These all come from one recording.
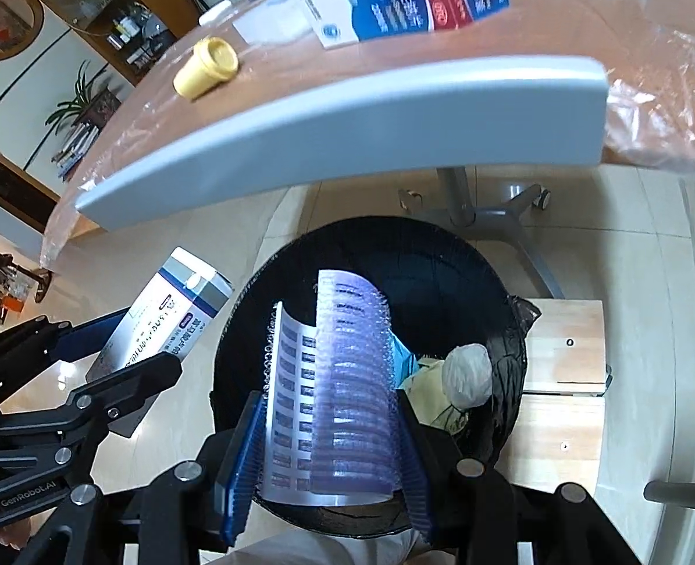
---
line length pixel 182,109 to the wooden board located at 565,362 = 47.3 cm.
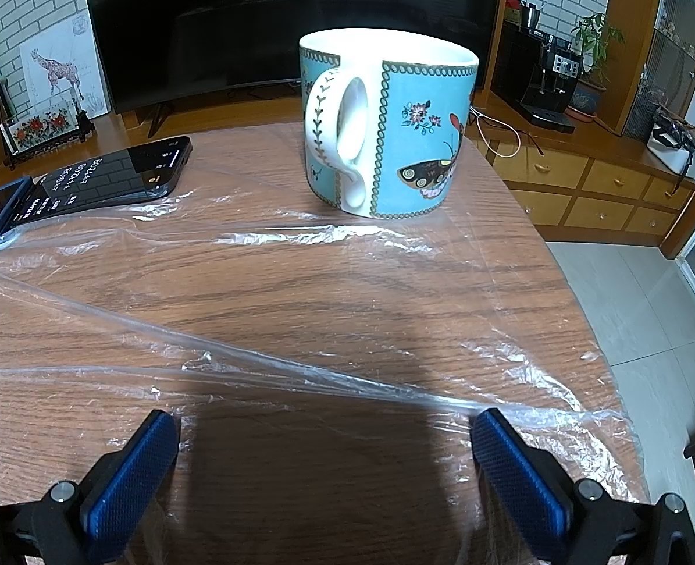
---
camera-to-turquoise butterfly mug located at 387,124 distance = 13.8 cm.
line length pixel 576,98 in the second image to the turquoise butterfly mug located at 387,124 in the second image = 156.3 cm.
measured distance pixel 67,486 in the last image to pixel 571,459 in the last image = 15.8 cm.
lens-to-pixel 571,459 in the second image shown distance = 10.1 cm.
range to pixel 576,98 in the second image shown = 113.6 cm.
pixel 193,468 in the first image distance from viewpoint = 7.0 cm.
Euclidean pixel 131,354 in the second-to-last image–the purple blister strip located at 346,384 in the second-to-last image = 11.3 cm.
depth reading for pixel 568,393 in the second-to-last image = 35.7 cm.
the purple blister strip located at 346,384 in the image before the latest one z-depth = 10.7 cm.
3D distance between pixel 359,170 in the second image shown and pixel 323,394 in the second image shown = 9.7 cm.
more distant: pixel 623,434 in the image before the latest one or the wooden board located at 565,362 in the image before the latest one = Pixel 623,434 in the image before the latest one.
